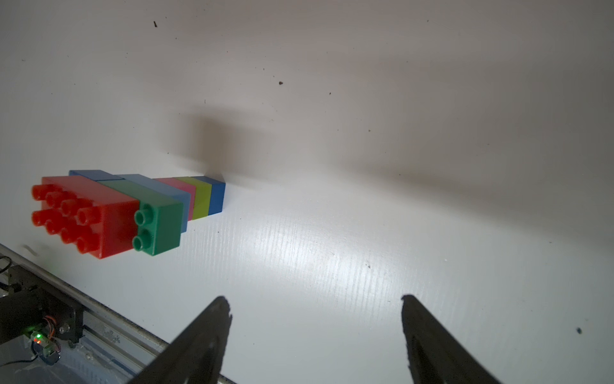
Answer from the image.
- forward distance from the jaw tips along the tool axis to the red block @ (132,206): 5.5 cm
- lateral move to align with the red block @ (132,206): left: 11.6 cm
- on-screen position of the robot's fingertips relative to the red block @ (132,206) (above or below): below
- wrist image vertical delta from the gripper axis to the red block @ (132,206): up: 1.7 cm
